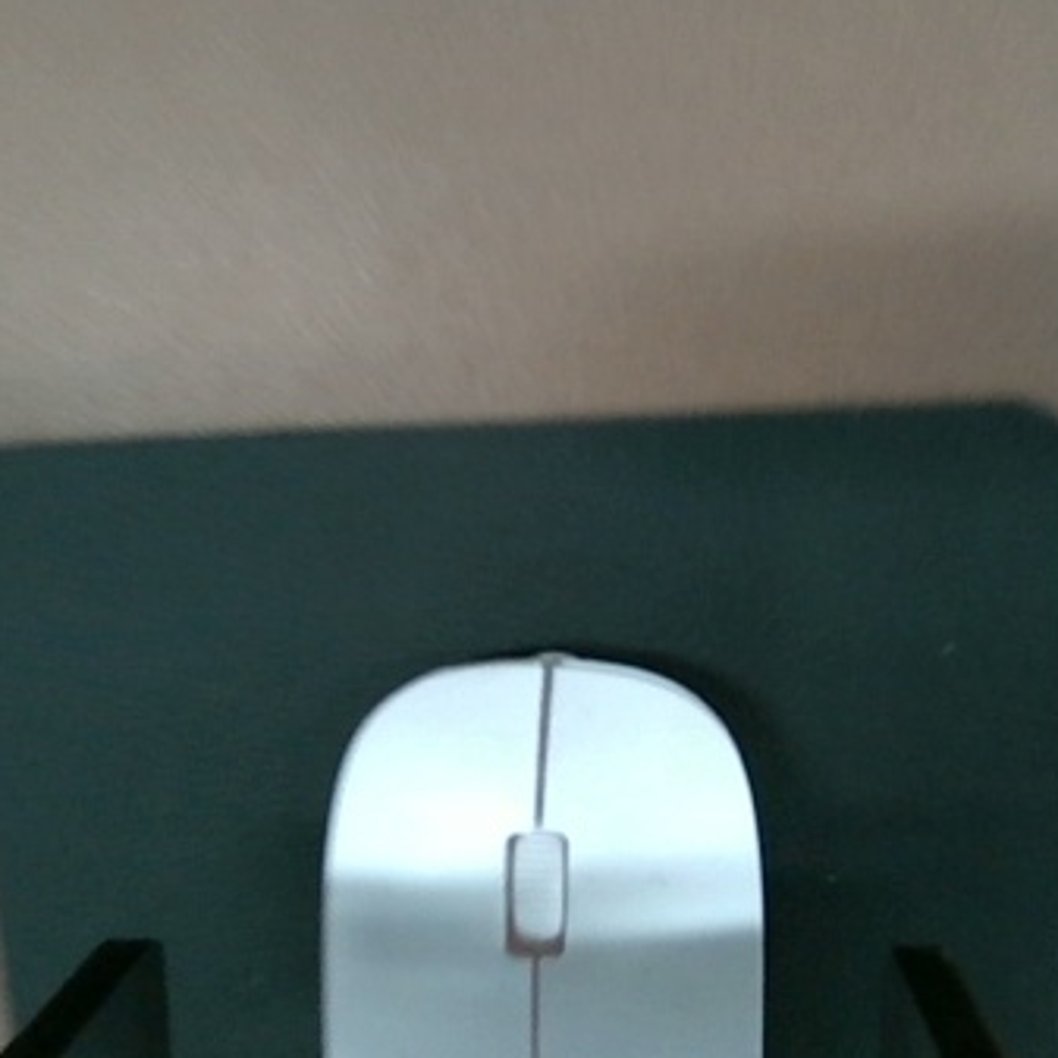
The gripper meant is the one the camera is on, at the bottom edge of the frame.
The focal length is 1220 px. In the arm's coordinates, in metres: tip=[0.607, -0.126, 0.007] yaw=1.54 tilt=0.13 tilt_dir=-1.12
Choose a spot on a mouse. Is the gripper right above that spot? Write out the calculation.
Mouse: at (544, 868)
Spot straight below the gripper: (523, 1013)
Error right in the image ≈ 0.005 m
Error up in the image ≈ 0.025 m
Image right, in the arm's axes = (cos(yaw), sin(yaw)) = (cos(1.54), sin(1.54)) = (0.031, 1.000)
Image up, in the arm's axes = (-sin(yaw), cos(yaw)) = (-1.000, 0.031)
Move = error right × image right + error up × image up = 0.005 × (0.031, 1.000) + 0.025 × (-1.000, 0.031) = (-0.025, 0.006) m
Target = tip + move = (0.607, -0.126) + (-0.025, 0.006) = (0.582, -0.120) m
Length of the move = √((-0.025)² + 0.006²) = 0.026 m
Lined up (within 0.02 m)? 0.026 ≥ 0.02, so no
